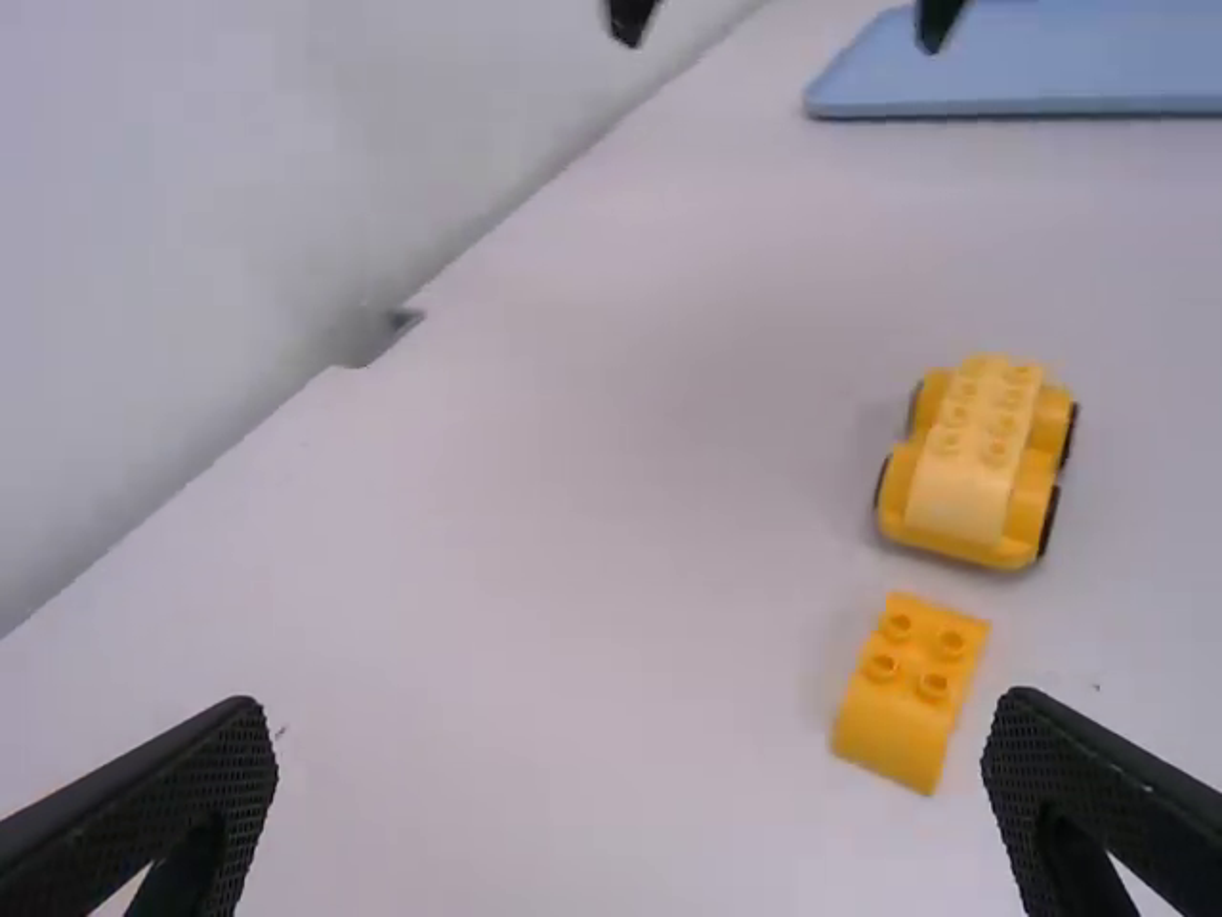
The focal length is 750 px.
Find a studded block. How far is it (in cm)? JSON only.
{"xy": [913, 694], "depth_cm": 22.4}
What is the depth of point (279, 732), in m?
0.284
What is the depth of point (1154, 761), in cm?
7.2
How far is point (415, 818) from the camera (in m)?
0.248
